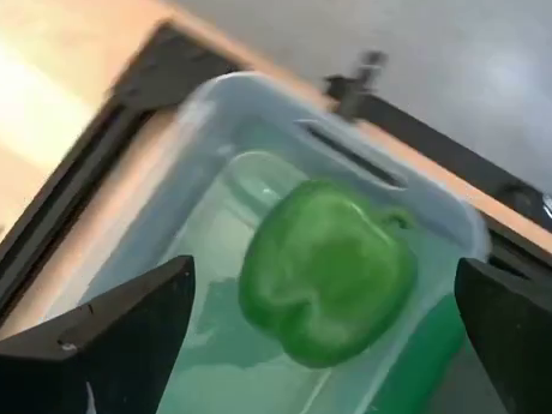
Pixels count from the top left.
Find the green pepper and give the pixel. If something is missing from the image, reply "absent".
(328, 274)
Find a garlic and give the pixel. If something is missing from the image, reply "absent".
absent
